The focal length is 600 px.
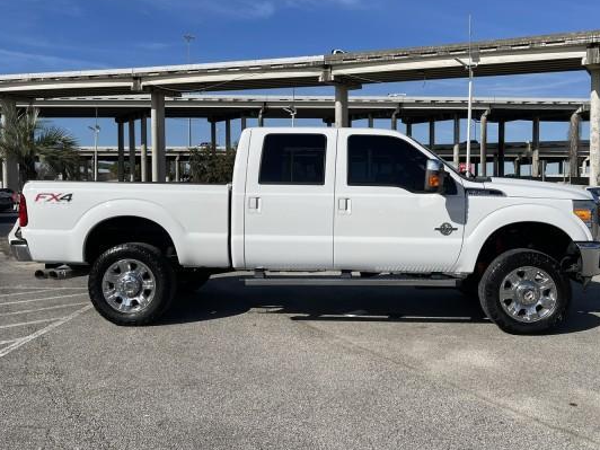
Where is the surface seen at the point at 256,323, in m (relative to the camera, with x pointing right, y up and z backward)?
(-0.48, -1.09, -6.70)

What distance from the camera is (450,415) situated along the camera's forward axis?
414cm

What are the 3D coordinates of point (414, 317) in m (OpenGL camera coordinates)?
(1.34, -1.08, -6.98)

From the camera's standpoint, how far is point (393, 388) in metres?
4.66

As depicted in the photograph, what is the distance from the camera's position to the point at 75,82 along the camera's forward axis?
51.8 meters

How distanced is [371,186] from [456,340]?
5.86ft

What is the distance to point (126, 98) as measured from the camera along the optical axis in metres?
71.7

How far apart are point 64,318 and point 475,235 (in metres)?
4.68

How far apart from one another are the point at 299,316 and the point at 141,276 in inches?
73.2

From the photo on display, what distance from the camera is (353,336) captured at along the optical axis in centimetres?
613

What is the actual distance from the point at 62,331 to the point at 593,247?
559 cm

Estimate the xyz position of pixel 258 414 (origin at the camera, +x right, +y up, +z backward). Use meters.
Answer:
(-0.28, -1.31, -4.18)

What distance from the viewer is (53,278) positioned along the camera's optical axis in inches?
377

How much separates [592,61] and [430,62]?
10731mm

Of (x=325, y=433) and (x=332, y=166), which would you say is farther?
(x=332, y=166)

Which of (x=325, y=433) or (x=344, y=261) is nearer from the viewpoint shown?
(x=325, y=433)

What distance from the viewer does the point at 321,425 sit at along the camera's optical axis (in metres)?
3.99

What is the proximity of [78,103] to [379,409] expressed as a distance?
7688 cm

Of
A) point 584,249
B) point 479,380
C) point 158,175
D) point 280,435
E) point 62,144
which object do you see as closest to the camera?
point 280,435

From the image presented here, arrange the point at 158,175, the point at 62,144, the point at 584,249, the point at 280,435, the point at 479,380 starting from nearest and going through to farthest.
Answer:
the point at 280,435 → the point at 479,380 → the point at 584,249 → the point at 62,144 → the point at 158,175

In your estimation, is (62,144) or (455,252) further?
(62,144)

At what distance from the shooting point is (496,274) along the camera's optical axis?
20.0 feet

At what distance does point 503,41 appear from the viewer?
3954 centimetres
